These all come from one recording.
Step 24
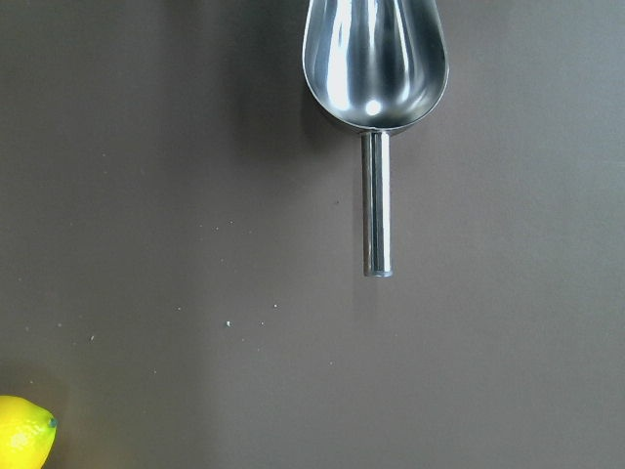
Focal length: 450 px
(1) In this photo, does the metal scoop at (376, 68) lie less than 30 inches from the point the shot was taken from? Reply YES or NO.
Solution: YES
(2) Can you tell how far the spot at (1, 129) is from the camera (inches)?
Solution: 12.4 inches
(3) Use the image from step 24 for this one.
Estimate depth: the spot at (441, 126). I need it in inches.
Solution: 13.6 inches
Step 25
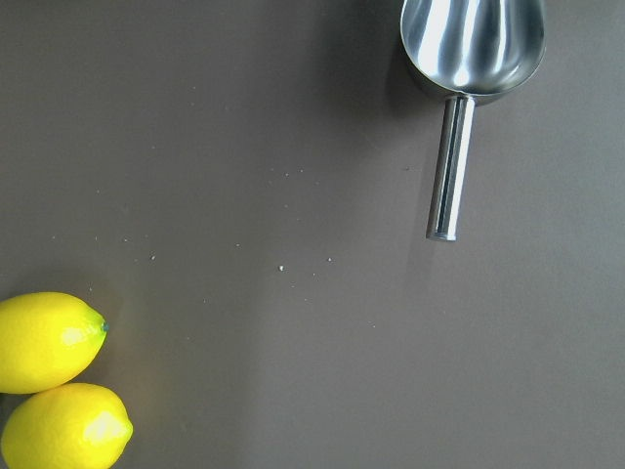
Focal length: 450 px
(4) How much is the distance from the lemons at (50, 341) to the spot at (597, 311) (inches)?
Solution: 15.4 inches
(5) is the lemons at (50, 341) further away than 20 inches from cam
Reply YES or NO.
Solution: NO
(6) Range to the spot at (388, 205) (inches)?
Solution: 13.5 inches
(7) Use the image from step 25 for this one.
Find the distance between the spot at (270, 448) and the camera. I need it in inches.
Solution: 13.7 inches
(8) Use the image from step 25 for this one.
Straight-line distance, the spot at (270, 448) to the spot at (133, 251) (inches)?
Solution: 7.3 inches
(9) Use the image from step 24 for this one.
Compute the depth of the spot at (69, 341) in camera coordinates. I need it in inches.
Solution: 12.8 inches
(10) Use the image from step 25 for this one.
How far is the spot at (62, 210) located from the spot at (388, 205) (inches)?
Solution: 9.8 inches
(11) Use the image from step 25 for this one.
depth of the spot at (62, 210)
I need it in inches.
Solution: 13.5 inches
